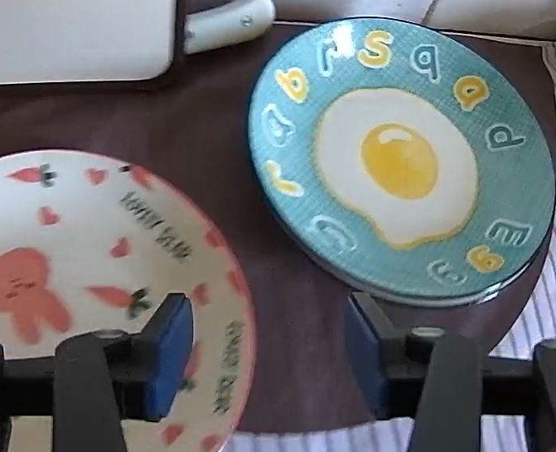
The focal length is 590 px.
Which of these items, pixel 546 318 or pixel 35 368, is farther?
pixel 546 318

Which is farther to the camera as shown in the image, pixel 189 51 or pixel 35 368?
pixel 189 51

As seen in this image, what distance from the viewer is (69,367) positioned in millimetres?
88

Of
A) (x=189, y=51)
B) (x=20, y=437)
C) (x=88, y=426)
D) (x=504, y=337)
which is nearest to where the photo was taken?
(x=88, y=426)

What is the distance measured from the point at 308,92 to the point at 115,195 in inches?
5.25

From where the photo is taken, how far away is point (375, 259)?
0.316 metres

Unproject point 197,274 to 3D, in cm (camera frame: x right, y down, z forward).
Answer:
(-4.1, 2.5, 30.2)

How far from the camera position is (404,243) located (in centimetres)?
33.2

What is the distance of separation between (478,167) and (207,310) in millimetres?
195

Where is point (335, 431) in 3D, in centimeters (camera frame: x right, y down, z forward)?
(3.0, 10.8, 29.6)

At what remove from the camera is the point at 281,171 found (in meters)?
0.328

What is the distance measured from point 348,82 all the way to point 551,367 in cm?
30.9

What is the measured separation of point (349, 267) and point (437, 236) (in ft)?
0.238

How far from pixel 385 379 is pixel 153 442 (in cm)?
19.9

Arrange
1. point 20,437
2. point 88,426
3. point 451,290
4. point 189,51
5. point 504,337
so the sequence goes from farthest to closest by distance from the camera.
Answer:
point 189,51, point 504,337, point 451,290, point 20,437, point 88,426

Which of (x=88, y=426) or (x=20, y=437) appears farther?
(x=20, y=437)

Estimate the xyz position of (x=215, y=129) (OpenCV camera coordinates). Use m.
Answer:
(-0.039, -0.060, 0.364)

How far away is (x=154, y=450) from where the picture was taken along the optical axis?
0.861 ft

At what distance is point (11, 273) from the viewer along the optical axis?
0.295 metres

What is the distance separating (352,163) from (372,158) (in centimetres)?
1.4

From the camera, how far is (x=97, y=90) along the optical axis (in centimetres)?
36.0

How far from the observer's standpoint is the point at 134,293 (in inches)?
11.97

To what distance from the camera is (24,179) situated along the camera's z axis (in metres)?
0.303
